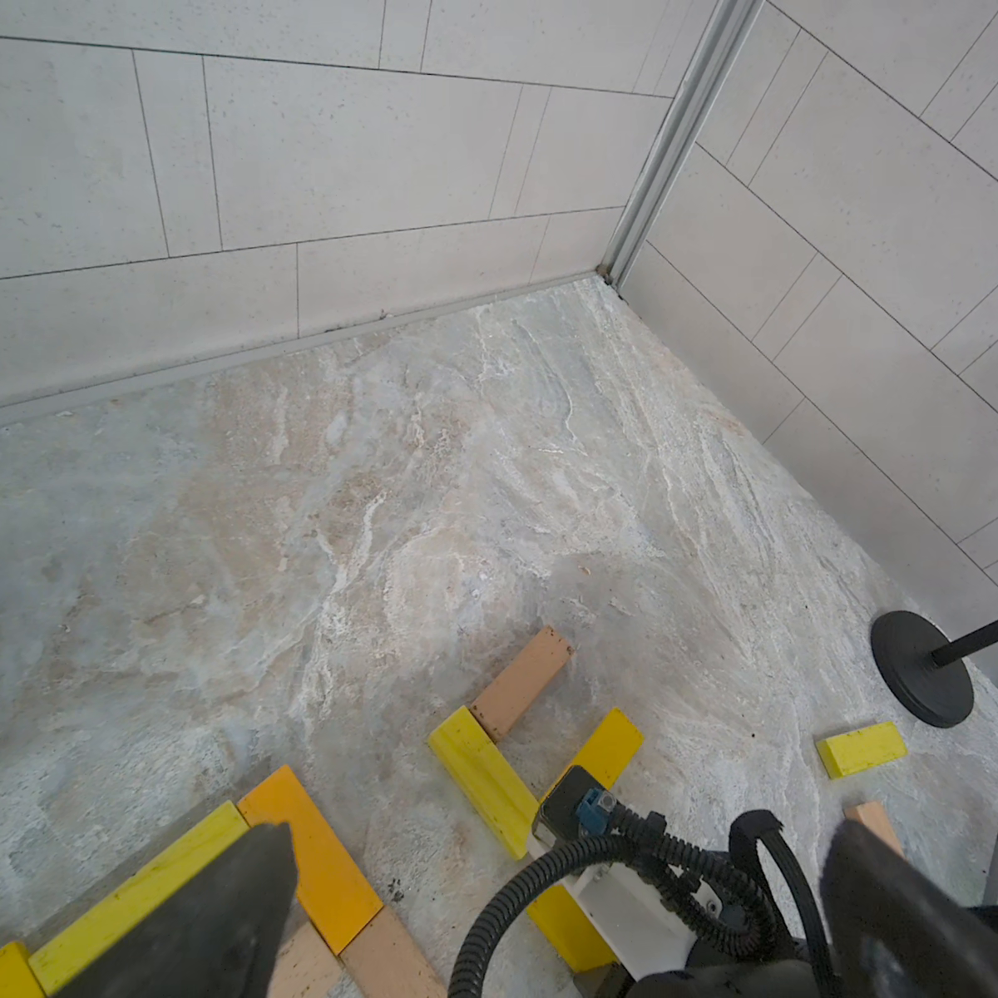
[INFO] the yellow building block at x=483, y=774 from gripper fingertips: 27.3 cm.
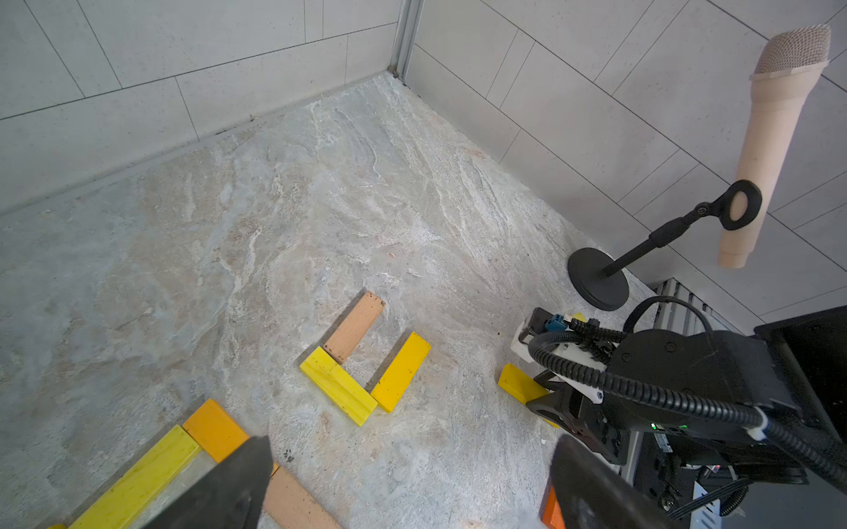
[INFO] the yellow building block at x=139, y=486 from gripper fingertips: 28.5 cm.
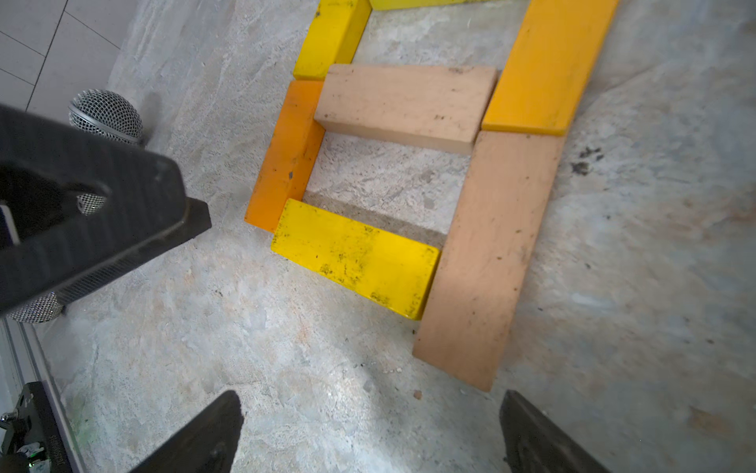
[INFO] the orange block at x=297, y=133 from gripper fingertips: 14.2 cm.
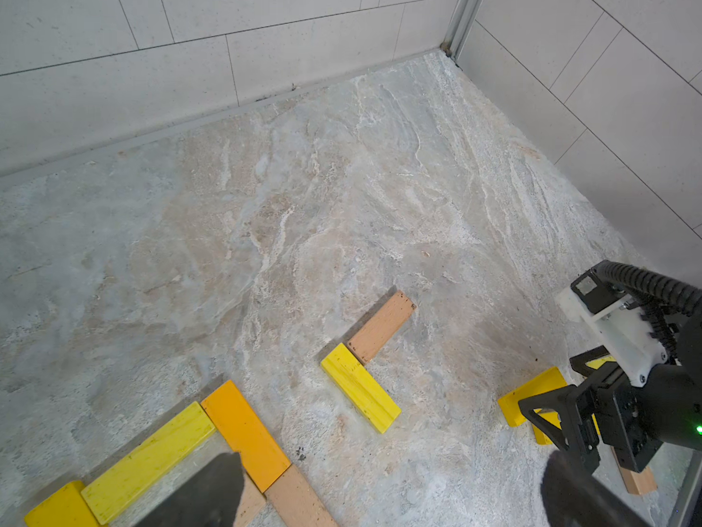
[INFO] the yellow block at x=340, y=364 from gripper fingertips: 23.1 cm.
